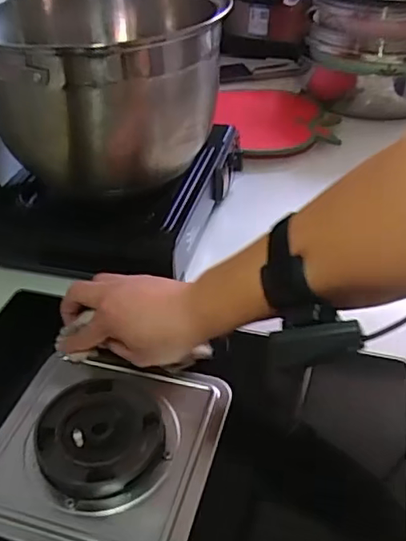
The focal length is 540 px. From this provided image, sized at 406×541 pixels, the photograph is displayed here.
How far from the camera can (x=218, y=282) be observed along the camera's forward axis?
0.446m

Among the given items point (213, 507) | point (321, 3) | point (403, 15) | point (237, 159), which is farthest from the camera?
point (321, 3)

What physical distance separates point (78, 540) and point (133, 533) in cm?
4.2

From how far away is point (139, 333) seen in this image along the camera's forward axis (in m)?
0.492

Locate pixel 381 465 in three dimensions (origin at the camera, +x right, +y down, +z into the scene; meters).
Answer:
(0.203, 0.222, 0.622)

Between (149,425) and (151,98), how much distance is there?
31.8 centimetres

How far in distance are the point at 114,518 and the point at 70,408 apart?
0.344ft

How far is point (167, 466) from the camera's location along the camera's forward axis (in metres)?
0.459

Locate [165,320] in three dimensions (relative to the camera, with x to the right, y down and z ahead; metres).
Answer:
(-0.034, 0.045, 0.483)

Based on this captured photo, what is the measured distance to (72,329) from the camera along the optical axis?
555 mm

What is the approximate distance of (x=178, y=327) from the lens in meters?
0.486

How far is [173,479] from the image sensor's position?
1.489 ft

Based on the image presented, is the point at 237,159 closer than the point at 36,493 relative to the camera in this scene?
No

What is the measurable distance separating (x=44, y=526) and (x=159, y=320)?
0.187m

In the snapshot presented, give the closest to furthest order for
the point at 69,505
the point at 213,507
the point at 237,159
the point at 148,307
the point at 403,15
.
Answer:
the point at 69,505 → the point at 148,307 → the point at 213,507 → the point at 237,159 → the point at 403,15

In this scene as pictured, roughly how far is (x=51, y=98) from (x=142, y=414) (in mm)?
310

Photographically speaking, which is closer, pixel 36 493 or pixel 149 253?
pixel 36 493

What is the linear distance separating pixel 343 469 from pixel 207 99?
44.7 centimetres

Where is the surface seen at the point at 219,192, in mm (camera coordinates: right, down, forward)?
(22, -111, 782)

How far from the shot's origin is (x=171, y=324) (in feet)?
1.590

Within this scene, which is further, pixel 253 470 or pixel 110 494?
pixel 253 470

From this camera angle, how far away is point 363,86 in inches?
38.68

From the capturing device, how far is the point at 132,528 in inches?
16.40
